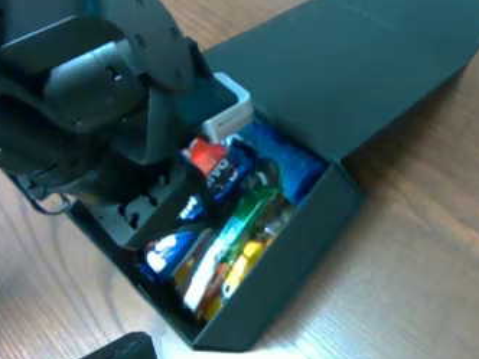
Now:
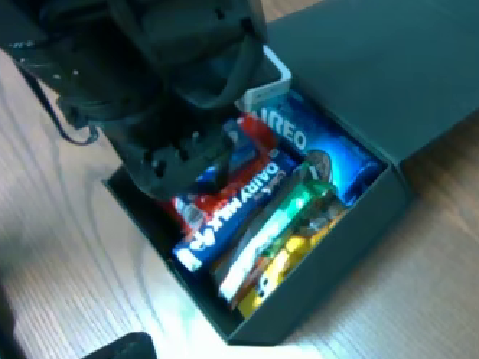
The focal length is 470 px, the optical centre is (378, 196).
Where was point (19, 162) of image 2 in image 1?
out of view
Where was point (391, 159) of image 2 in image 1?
[333, 157]
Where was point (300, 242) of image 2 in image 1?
[257, 247]
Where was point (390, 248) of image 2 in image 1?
[346, 245]
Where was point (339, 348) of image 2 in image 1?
[306, 346]
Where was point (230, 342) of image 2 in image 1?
[195, 347]
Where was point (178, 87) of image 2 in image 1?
moved
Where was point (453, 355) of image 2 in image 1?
[414, 338]
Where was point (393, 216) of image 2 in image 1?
[346, 215]
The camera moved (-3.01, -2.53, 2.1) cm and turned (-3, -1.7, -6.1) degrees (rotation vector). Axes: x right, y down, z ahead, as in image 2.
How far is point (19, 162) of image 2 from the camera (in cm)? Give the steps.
In image 1: out of view, so can't triangulate
Estimated depth: about 55.8 cm
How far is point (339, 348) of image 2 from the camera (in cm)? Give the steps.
In image 1: (306, 346)
Lens distortion: small
Without the rotation = (306, 346) rotated by (3, 1.7, 6.1) degrees = (307, 311)
Disparity in y = 311 - 348 = -37 px
Pixels from centre = 311 - 196 = 115 px
Depth = (focal length * move down - pixels from centre * move ahead) / disparity = (470 * (-2.53) - 115 * 2.1) / (-37) = (-1189.1 - 241.5) / (-37) = -1430.6 / (-37) = 38.7 cm
